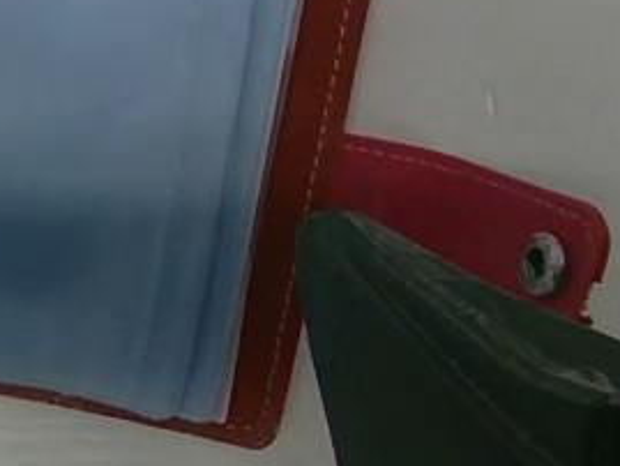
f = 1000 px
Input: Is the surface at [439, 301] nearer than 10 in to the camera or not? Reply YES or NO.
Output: YES.
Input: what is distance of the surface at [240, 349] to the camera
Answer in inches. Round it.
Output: 8 in, roughly.
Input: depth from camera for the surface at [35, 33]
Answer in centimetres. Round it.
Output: 17 cm.
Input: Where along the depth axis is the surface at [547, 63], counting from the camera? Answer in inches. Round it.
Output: Around 8 in.
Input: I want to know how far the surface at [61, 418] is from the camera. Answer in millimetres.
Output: It's about 203 mm away.
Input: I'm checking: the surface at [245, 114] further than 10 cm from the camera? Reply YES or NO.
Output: YES.
